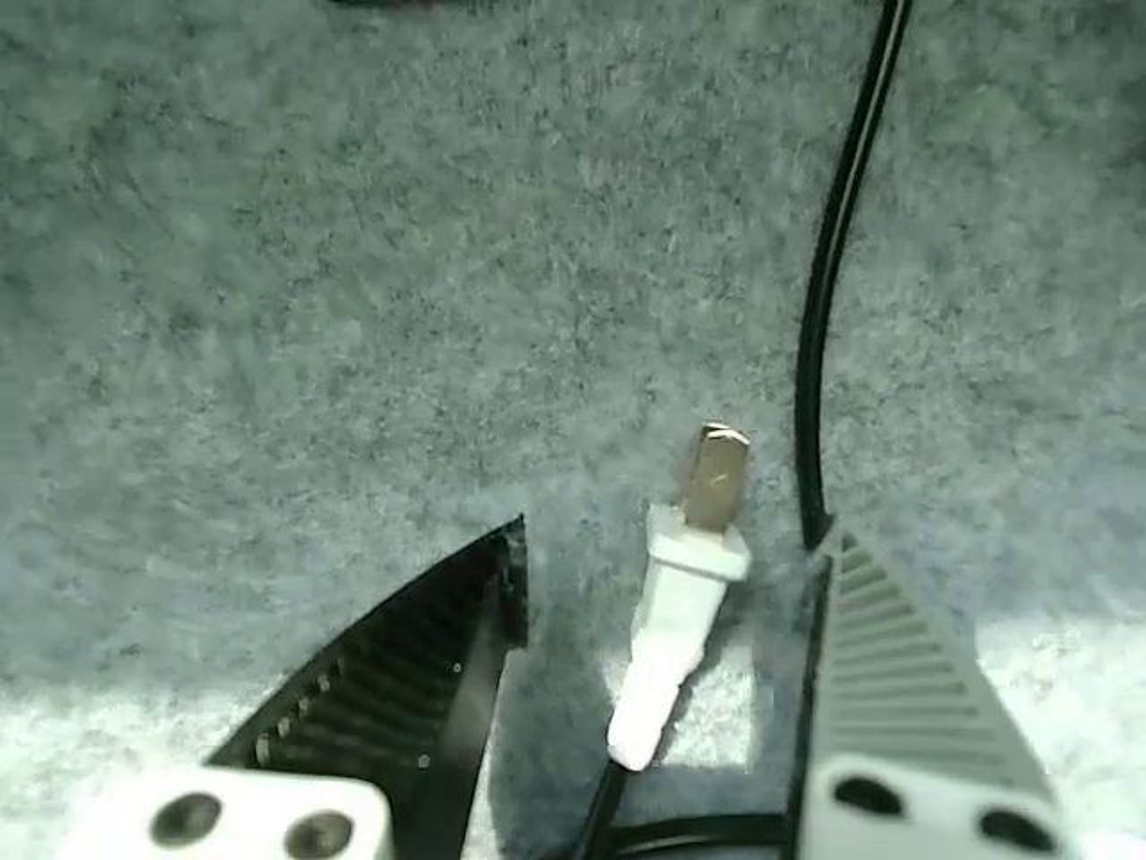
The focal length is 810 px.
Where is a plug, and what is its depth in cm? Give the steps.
Pixel: (699, 554)
Endpoints: (662, 735), (720, 425)
Size in the image = sqrt((720 - 662)**2 + (735 - 425)**2) = 315 px
Physical size ~ 5.3 cm
Depth = focal length * physical size / size in the image = 810 * 5.3 / 315 = 13.6 cm
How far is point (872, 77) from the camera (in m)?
0.125
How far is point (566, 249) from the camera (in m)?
0.128
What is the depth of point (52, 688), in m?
0.134
